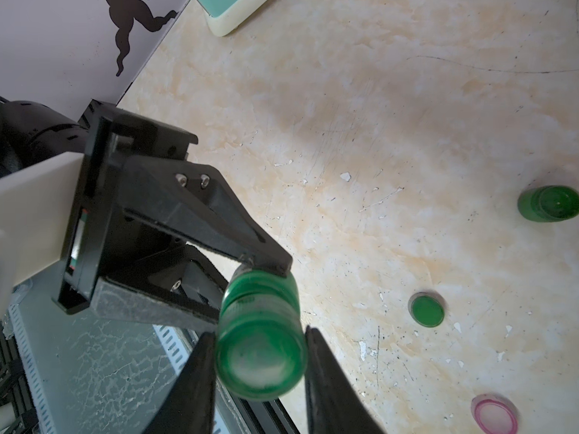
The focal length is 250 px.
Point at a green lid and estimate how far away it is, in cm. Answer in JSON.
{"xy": [426, 308], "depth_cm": 28.0}
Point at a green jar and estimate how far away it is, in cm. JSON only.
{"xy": [262, 353], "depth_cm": 8.5}
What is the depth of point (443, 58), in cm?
30.7
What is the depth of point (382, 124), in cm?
32.8
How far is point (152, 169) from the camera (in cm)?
10.7
